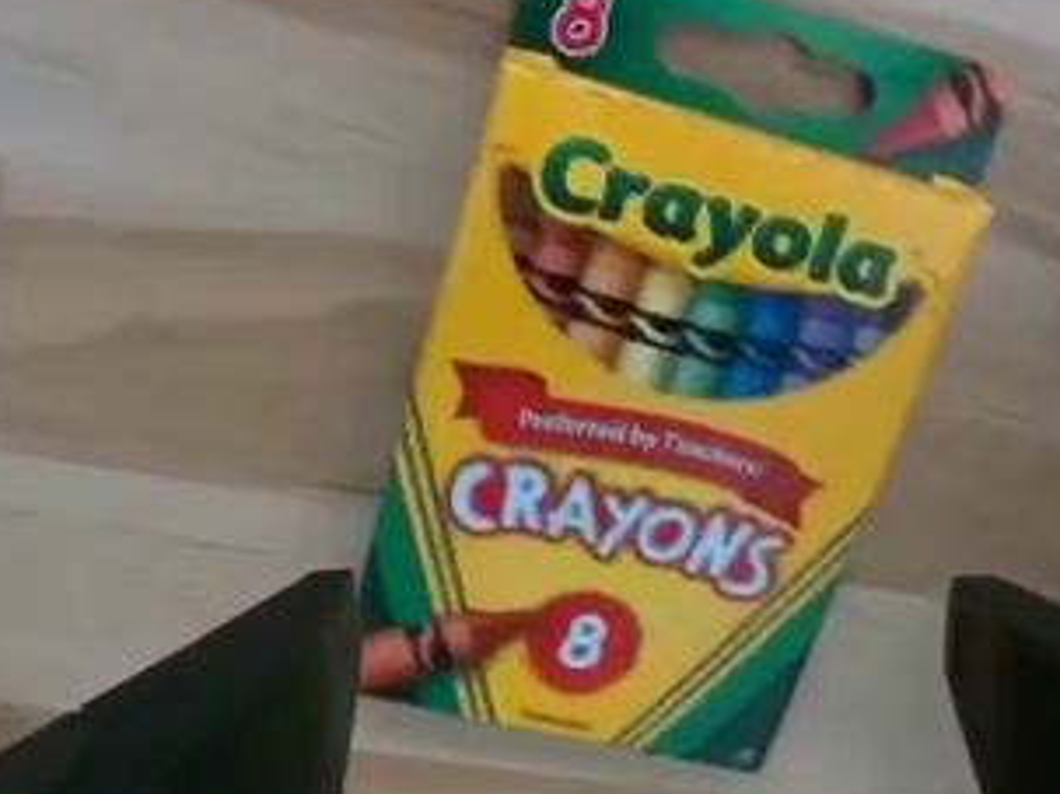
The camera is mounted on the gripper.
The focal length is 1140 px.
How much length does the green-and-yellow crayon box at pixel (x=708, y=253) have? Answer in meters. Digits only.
0.120
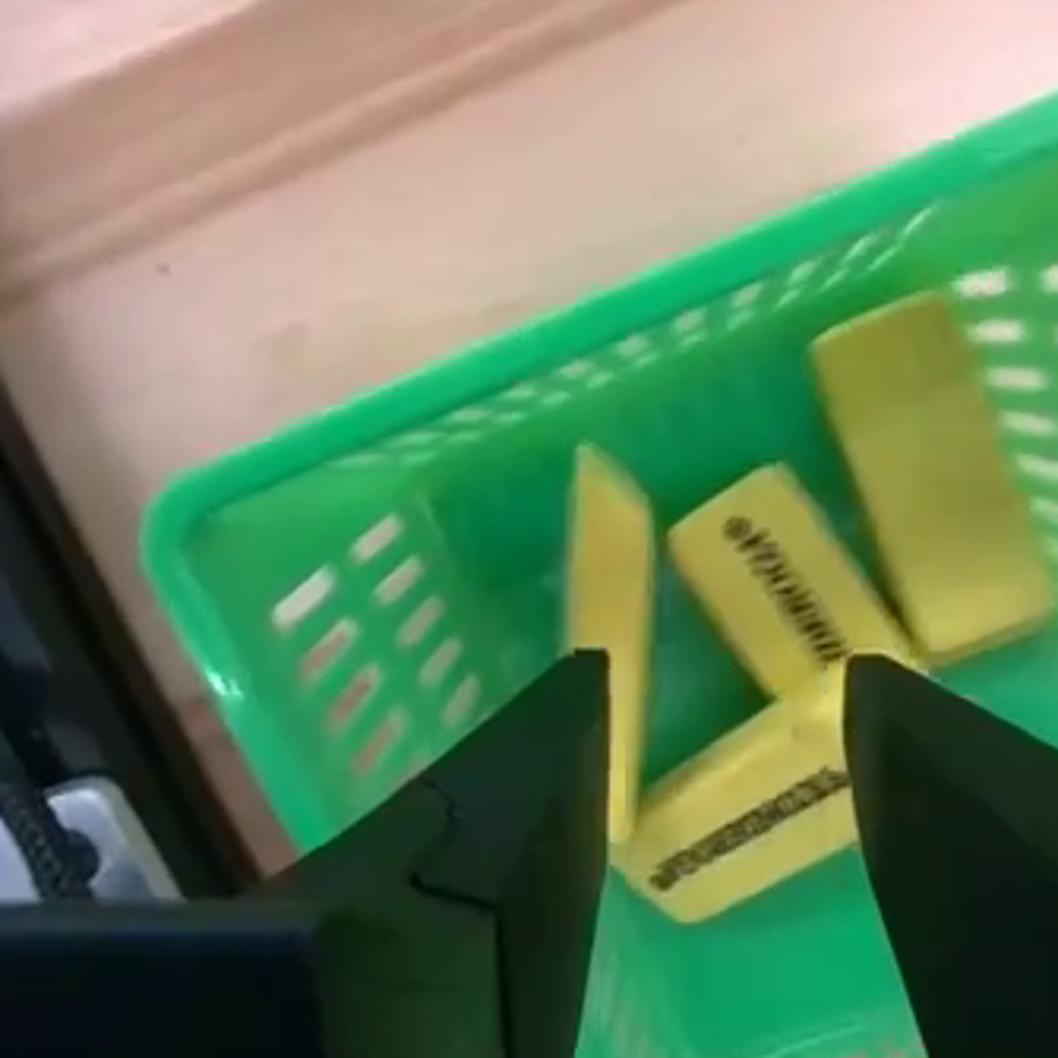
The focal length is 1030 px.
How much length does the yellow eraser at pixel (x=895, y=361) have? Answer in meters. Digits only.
0.055
